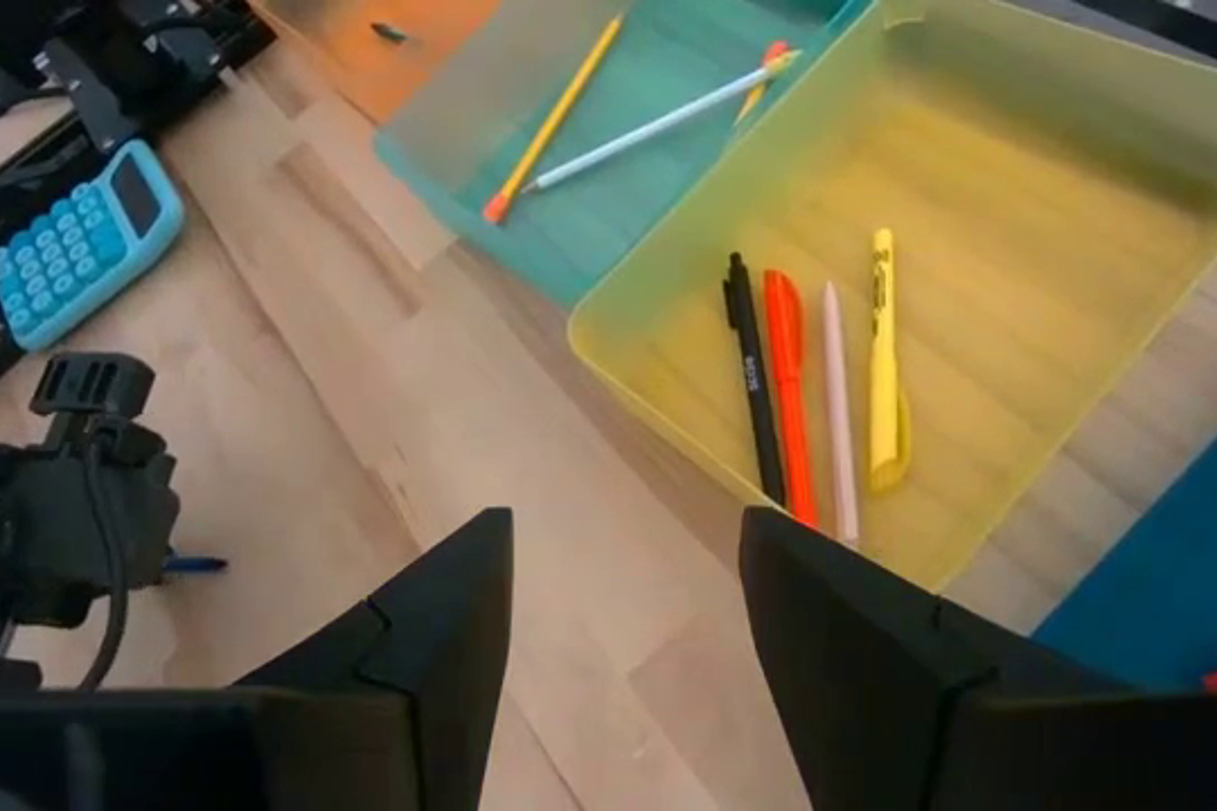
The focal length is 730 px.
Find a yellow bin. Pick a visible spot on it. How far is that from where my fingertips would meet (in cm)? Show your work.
Where the fingertips would meet: pixel (643, 532), depth ≈ 10.9 cm
Yellow bin: pixel (1062, 158), depth ≈ 36.7 cm
Ahead = object depth − fingertip depth = 36.7 − 10.9 = 25.8 cm
Right of the fingertips ≈ 23.8 cm
Down from the fingertips ≈ -14.5 cm
Straight-line distance = √(ahead² + right² + down²) = √(25.8² + 23.8² + (-14.5)²) = 38.0 cm
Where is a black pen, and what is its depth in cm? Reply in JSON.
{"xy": [738, 284], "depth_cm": 38.5}
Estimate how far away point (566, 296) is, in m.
0.423
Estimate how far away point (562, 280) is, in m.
0.429
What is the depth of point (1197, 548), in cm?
28.5
